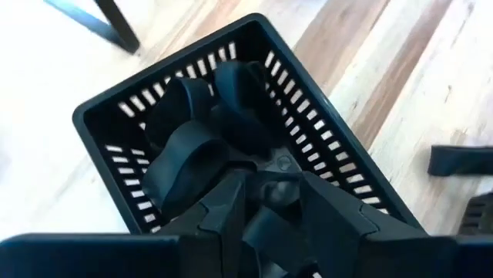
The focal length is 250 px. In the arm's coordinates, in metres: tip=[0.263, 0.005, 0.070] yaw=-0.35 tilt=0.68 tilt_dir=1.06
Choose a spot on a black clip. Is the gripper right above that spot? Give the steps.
Black clip: at (270, 226)
Where the gripper would land: (259, 192)
Error right in the image ≈ 0.002 m
Error up in the image ≈ -0.017 m
Image right, in the arm's axes = (cos(yaw), sin(yaw)) = (cos(-0.35), sin(-0.35)) = (0.939, -0.343)
Image up, in the arm's axes = (-sin(yaw), cos(yaw)) = (0.343, 0.939)
Move = error right × image right + error up × image up = 0.002 × (0.939, -0.343) + (-0.017) × (0.343, 0.939) = (-0.004, -0.017) m
Goal = tip + move = (0.263, 0.005) + (-0.004, -0.017) = (0.259, -0.012) m
Distance to move = √((-0.004)² + (-0.017)²) = 0.017 m
Lined up (within 0.02 m)? 0.017 < 0.02, so yes
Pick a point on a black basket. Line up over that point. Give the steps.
Black basket: at (115, 123)
Where the gripper would land: (259, 192)
Error right in the image ≈ -0.079 m
Error up in the image ≈ 0.035 m
Image right, in the arm's axes = (cos(yaw), sin(yaw)) = (cos(-0.35), sin(-0.35)) = (0.939, -0.343)
Image up, in the arm's axes = (-sin(yaw), cos(yaw)) = (0.343, 0.939)
Move = error right × image right + error up × image up = -0.079 × (0.939, -0.343) + 0.035 × (0.343, 0.939) = (-0.062, 0.060) m
Goal = tip + move = (0.263, 0.005) + (-0.062, 0.060) = (0.201, 0.065) m
Distance to move = √((-0.062)² + 0.060²) = 0.086 m
Already lined up (within 0.02 m)? 0.086 ≥ 0.02, so no
